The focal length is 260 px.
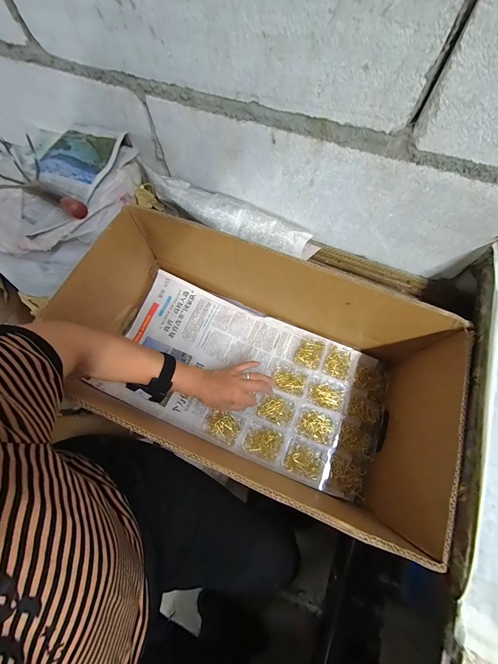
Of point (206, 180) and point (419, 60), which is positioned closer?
point (419, 60)

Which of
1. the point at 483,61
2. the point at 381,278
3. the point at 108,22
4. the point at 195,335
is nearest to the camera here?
the point at 483,61

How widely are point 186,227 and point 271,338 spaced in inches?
11.64

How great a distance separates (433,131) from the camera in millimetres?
308

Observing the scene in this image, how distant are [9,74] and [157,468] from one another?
794mm

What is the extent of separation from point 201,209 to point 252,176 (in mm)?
111

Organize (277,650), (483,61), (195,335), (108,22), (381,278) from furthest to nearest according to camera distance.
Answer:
(277,650) > (195,335) > (381,278) > (108,22) > (483,61)

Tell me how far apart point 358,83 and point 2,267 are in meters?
0.634

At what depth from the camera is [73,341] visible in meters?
0.316

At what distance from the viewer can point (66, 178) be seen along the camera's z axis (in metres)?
0.449

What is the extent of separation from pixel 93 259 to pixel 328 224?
0.417 meters

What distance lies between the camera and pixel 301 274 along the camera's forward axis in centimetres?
43.7

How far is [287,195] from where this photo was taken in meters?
0.467

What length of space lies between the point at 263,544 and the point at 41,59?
928 mm

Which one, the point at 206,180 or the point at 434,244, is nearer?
the point at 434,244

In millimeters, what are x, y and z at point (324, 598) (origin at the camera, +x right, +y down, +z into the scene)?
(244, 860, 823)

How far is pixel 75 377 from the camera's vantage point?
487 mm

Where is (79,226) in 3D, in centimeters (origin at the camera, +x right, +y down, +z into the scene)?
(-27.7, -17.2, 41.7)

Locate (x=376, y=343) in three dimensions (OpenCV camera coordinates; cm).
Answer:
(26.6, 2.3, 53.2)

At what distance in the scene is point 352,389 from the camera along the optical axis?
54.7 cm

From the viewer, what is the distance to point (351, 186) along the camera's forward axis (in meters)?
0.407

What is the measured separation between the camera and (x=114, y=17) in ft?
1.115

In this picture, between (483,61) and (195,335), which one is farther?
(195,335)
